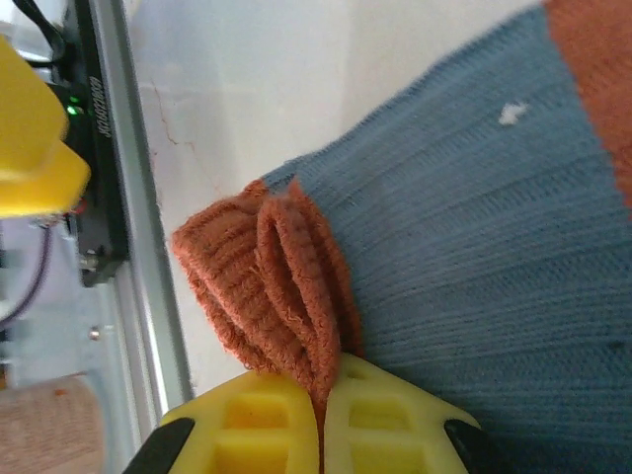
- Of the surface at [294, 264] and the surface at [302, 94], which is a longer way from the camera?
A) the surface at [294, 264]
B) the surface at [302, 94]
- B
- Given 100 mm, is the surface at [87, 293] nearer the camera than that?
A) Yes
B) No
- B
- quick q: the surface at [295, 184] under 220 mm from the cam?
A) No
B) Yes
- B
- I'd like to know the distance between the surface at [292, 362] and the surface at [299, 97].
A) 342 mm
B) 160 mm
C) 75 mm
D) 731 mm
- C
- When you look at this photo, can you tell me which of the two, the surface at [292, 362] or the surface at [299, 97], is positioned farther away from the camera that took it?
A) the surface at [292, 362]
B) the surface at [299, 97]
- B
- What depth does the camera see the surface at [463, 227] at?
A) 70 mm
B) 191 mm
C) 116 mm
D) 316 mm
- A
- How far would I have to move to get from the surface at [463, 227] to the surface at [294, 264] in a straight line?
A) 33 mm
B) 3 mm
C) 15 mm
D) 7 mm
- A
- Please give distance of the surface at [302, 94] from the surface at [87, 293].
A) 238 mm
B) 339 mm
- A
